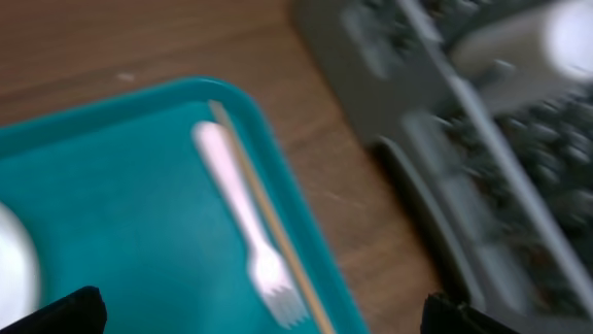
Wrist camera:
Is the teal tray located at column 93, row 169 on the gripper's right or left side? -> left
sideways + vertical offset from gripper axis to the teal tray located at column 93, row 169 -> 0.121 metres left, 0.021 metres down
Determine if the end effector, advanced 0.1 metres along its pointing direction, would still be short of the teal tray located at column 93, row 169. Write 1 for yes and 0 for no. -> 1
